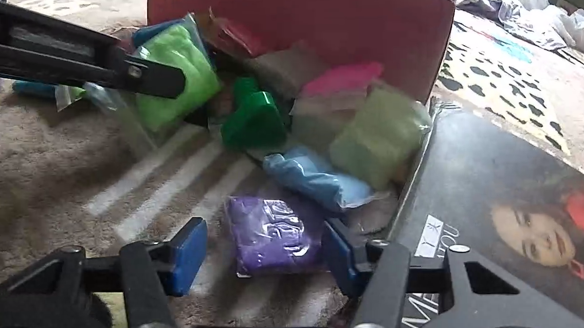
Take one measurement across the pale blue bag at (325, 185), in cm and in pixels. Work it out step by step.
True span ≈ 5.5 cm
Opposite edges: (270, 154), (361, 205)
Span in pixels = sqrt((361 - 270)^2 + (205 - 154)^2) = 104 px
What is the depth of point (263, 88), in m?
0.243
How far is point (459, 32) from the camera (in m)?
0.578
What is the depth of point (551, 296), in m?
0.120
